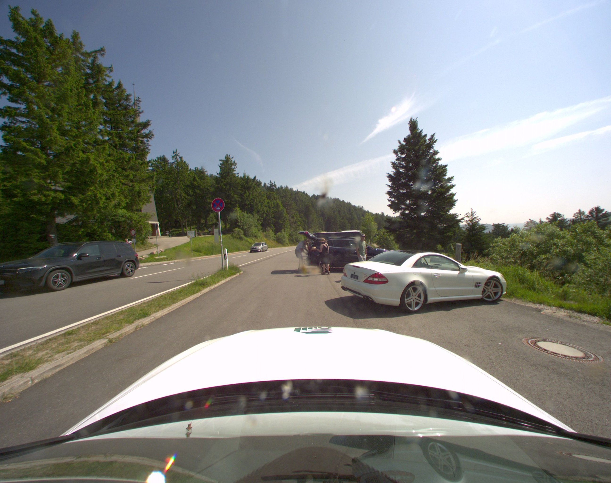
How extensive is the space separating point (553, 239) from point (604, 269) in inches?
500

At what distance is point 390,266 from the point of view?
502 cm

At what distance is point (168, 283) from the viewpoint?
832 centimetres

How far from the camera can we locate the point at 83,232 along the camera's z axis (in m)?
20.1

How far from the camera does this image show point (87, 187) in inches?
698

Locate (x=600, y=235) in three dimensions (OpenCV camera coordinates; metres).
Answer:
(18.20, -0.32, 14.29)

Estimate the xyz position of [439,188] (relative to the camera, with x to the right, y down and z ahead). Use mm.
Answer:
(10182, -3983, 17867)

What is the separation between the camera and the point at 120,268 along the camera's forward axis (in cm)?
1017

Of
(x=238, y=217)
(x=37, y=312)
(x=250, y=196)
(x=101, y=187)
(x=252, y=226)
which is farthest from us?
(x=250, y=196)

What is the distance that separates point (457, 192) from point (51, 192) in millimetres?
30044

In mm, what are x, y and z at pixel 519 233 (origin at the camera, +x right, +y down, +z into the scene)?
(19255, -620, 21000)

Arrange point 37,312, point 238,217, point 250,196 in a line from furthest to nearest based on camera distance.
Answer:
1. point 250,196
2. point 238,217
3. point 37,312

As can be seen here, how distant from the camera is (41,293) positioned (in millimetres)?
7299

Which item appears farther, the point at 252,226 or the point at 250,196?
the point at 250,196

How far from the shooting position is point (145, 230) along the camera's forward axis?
2867cm

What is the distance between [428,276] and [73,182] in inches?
1002

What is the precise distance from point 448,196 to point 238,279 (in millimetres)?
16272

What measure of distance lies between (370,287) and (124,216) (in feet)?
96.3

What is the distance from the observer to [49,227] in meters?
17.9

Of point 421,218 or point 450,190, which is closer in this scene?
point 450,190

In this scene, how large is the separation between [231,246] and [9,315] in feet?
114

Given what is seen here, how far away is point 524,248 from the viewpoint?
689 inches

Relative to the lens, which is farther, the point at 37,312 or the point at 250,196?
the point at 250,196
